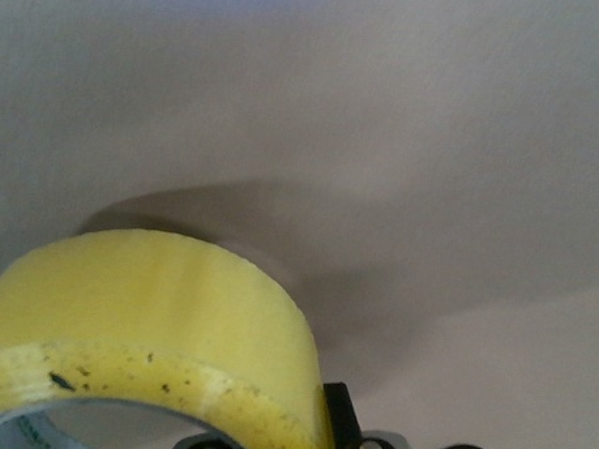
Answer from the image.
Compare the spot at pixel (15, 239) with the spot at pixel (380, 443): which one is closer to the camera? the spot at pixel (380, 443)
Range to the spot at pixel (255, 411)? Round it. 11 cm
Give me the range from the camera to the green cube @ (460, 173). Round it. no green cube visible
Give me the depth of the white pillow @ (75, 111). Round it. not in view
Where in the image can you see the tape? (144, 340)
